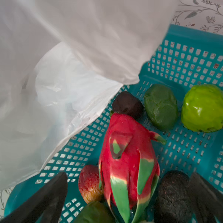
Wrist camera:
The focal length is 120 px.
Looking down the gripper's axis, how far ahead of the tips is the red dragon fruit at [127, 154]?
Roughly 56 millimeters.
